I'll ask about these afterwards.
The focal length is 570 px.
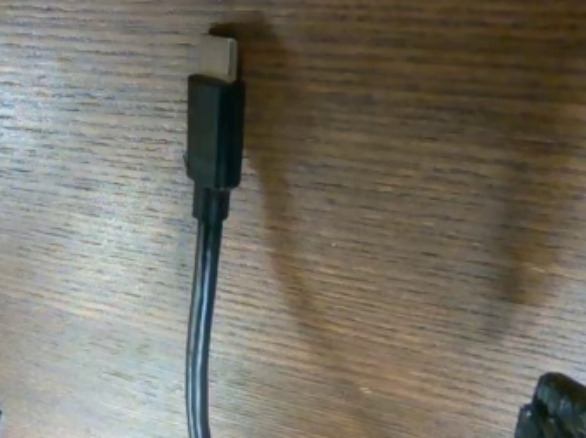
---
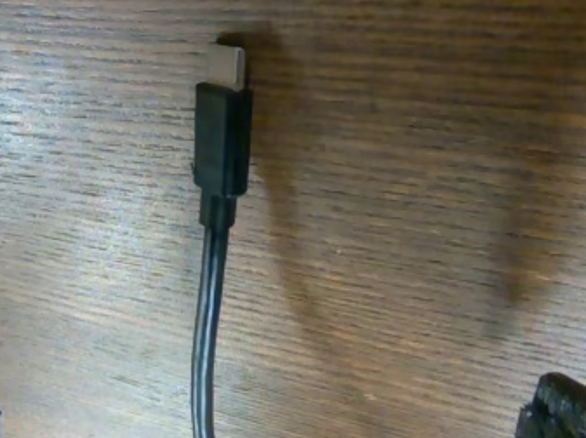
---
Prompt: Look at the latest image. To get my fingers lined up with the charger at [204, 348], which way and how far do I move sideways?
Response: 1.2 centimetres to the left

